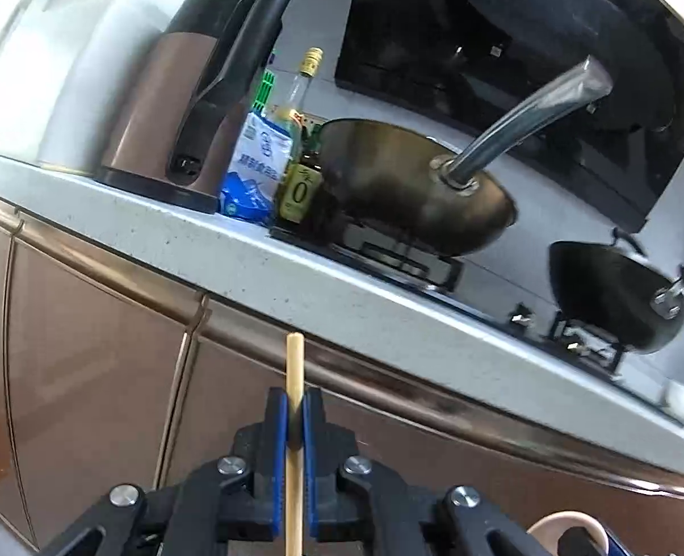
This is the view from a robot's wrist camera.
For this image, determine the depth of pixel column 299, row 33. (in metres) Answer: Somewhere near 0.761 m.
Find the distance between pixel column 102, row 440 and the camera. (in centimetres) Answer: About 26.7 cm.
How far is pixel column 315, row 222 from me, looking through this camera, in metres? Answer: Looks like 0.732 m.
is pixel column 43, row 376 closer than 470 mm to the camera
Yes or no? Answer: Yes
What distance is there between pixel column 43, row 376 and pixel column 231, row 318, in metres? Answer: I get 0.257 m.
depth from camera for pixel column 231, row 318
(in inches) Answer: Around 9.5 in.
